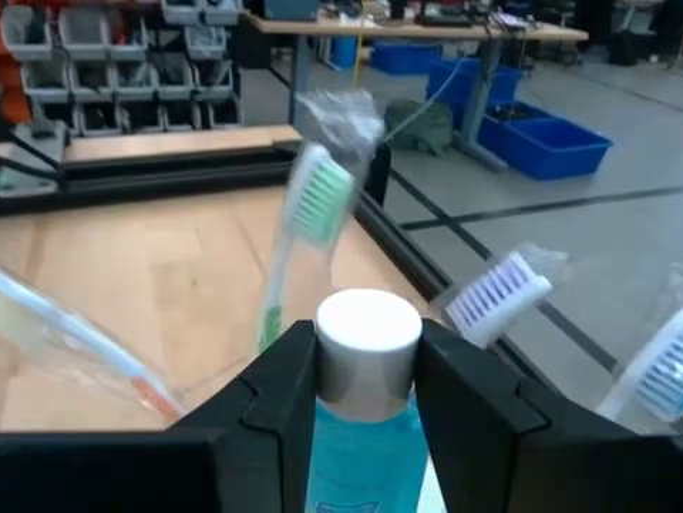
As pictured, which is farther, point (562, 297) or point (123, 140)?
point (562, 297)

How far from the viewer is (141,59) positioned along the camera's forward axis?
178.0cm

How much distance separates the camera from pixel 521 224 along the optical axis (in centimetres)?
229.6

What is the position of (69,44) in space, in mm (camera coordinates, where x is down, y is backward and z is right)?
(-791, -1657, -1020)

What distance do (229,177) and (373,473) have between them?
0.430 m

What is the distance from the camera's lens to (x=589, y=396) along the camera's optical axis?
145.0 centimetres

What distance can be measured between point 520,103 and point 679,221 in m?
1.231

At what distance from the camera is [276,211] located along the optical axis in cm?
47.6

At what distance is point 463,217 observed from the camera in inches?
89.80

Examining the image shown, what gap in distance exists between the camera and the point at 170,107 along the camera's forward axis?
1.960 metres

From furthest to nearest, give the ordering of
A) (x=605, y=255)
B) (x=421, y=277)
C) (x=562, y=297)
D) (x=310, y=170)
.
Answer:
(x=605, y=255)
(x=562, y=297)
(x=421, y=277)
(x=310, y=170)

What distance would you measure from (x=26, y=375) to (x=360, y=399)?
277mm

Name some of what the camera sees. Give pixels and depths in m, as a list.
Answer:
- blue bottle [350, 426]: 0.102 m

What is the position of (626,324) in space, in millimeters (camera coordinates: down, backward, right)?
(251, -1749, 1057)

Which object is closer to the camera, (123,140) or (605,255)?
(123,140)

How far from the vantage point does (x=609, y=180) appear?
9.285 ft

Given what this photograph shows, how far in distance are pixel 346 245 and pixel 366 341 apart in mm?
348

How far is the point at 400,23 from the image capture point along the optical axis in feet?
7.091
